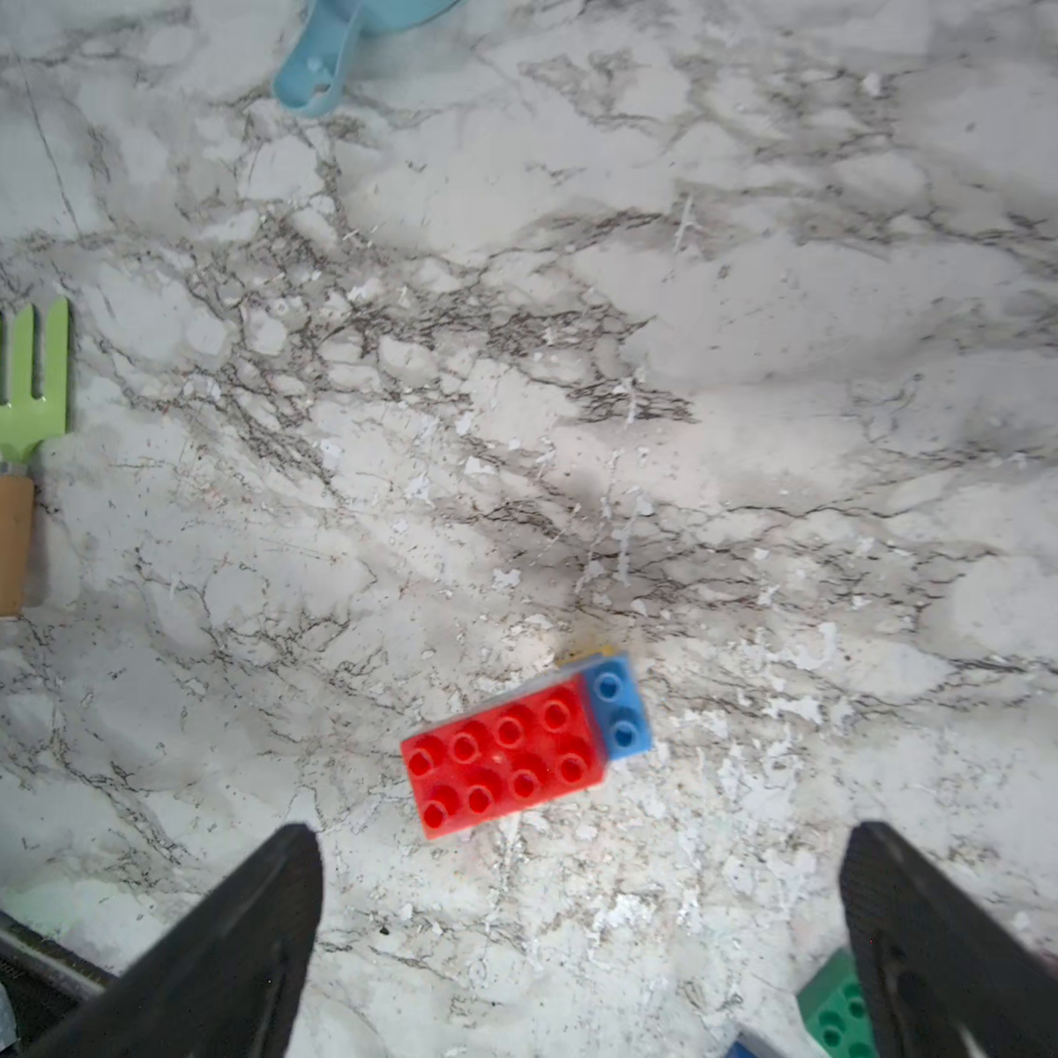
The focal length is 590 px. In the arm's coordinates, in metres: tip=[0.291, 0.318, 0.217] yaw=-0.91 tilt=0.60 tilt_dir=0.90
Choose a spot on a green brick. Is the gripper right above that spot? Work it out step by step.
Green brick: pixel (832, 1016)
Spot straight below the gripper: (620, 727)
Offset right in the image: about 0.085 m
Offset up in the image: about -0.127 m
Image right, in the arm's axes = (cos(yaw), sin(yaw)) = (cos(-0.91), sin(-0.91)) = (0.614, -0.790)
Image up, in the arm's axes = (-sin(yaw), cos(yaw)) = (0.790, 0.614)
Move = offset right * image right + offset up * image up = 0.085 * (0.614, -0.790) + (-0.127) * (0.790, 0.614) = (-0.048, -0.145) m
Goal = tip + move = (0.291, 0.318) + (-0.048, -0.145) = (0.243, 0.173) m
Length of the move = sqrt((-0.048)^2 + (-0.145)^2) = 0.153 m
Lined up (within 0.02 m)? 0.153 >= 0.02, so no
